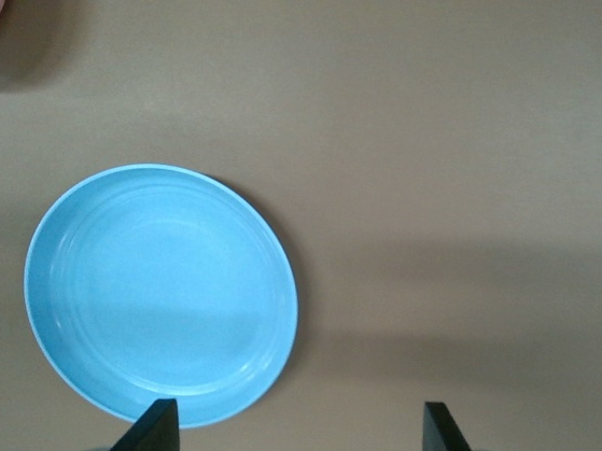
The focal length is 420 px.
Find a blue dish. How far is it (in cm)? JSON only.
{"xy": [161, 287], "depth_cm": 31.4}
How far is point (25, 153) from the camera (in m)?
0.30
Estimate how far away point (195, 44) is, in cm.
28.3
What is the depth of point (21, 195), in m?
0.31
